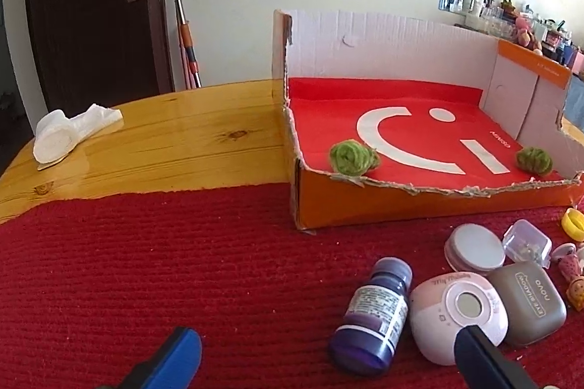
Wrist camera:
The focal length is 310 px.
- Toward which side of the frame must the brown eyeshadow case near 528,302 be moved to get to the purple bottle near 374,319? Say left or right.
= left
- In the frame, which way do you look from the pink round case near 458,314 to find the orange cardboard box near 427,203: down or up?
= up
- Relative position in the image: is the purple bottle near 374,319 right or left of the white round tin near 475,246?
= left
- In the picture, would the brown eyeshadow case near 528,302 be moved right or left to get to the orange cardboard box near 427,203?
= left
